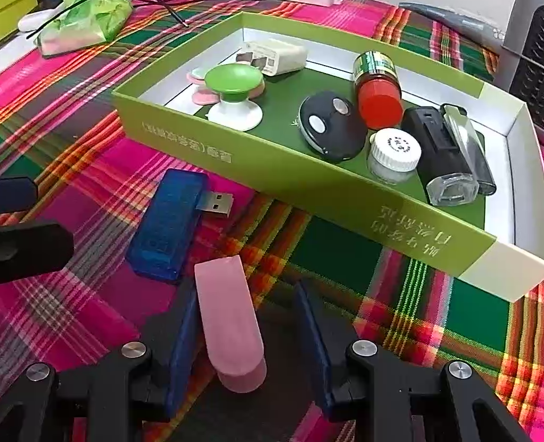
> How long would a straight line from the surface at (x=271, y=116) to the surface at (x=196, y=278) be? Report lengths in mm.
It comes to 122 millimetres.
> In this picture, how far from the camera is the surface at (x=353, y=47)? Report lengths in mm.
Approximately 214 millimetres.
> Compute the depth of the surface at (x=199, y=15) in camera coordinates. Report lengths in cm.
Estimated at 32.4 centimetres.
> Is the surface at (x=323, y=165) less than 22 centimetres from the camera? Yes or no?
yes
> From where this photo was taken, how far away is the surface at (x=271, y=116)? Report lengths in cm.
I'd estimate 19.5 centimetres.
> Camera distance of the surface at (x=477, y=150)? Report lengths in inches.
That's 6.7 inches.
